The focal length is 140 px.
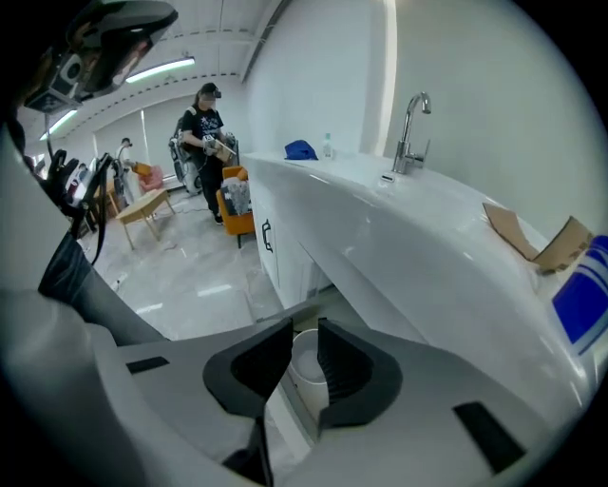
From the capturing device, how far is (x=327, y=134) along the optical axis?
23.35 inches

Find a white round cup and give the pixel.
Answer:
(306, 367)

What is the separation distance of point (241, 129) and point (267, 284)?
12.029ft

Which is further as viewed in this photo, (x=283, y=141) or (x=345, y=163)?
(x=283, y=141)

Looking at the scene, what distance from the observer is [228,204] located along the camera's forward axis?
3.208ft

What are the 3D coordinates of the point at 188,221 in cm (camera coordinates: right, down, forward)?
(-157.1, -35.2, 163.2)

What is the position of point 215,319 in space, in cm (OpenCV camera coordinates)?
(-56.9, 46.6, 77.8)

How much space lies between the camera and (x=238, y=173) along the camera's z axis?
1.98 meters

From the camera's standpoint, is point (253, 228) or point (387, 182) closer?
point (387, 182)

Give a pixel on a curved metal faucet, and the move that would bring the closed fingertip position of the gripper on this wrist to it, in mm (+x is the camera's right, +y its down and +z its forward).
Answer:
(401, 155), offset (326, -350, 258)

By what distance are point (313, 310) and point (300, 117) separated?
126.9 cm

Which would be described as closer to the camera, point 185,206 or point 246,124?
point 185,206

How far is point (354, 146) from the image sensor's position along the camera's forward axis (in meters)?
0.59

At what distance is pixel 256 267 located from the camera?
3.608 ft

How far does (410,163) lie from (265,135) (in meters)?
1.95

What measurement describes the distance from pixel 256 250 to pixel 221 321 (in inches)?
25.34

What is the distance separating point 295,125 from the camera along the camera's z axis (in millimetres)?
955

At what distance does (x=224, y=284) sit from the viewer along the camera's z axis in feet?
3.19

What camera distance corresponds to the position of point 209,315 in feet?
2.59
